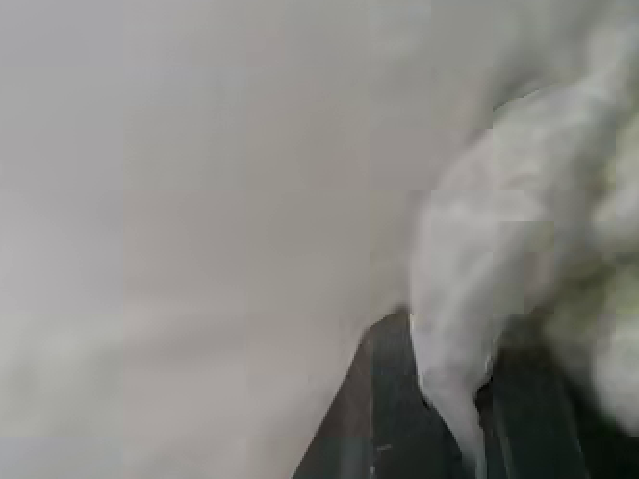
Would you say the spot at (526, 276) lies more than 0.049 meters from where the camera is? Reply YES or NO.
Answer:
YES
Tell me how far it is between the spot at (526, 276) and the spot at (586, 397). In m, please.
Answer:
0.012 meters
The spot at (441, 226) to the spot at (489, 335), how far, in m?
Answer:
0.012 meters
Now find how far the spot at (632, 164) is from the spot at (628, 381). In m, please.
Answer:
0.019 meters
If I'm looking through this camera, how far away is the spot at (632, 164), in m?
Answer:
0.066 meters
